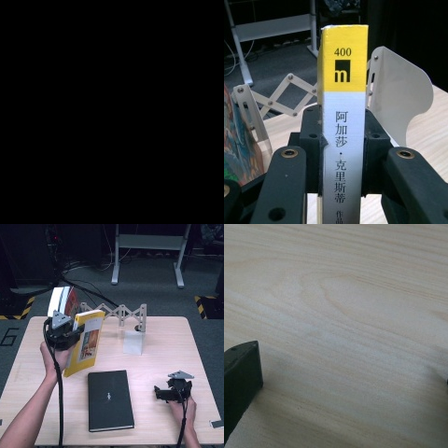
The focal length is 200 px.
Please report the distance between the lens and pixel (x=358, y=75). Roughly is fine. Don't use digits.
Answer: Seventy-five millimetres.
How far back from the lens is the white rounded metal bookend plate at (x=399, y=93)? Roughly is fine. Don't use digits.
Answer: Three hundred eighty-two millimetres.
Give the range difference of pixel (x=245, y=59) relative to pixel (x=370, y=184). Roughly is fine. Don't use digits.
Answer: One thousand eight hundred eighty-one millimetres.
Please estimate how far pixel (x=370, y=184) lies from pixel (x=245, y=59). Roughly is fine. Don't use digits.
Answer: Two thousand one hundred seventy-one millimetres.
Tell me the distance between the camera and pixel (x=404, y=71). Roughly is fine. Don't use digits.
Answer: Three hundred fifty-two millimetres.
